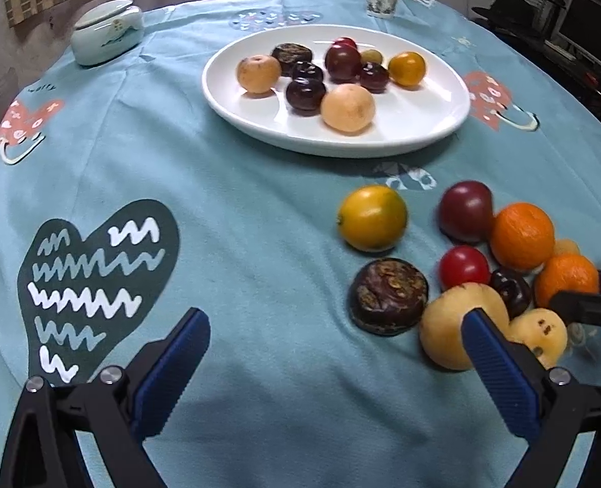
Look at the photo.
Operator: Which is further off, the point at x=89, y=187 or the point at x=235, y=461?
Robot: The point at x=89, y=187 is further.
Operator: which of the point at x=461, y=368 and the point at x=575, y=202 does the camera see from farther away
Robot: The point at x=575, y=202, by depth.
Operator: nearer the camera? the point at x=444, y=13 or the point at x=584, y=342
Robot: The point at x=584, y=342 is in front.
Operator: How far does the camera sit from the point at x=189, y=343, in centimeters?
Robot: 9.9 centimeters, roughly.
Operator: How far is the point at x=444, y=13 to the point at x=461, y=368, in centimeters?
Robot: Straight line: 69.9 centimeters.
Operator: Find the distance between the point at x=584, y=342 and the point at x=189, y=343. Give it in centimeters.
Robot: It comes to 23.1 centimeters.
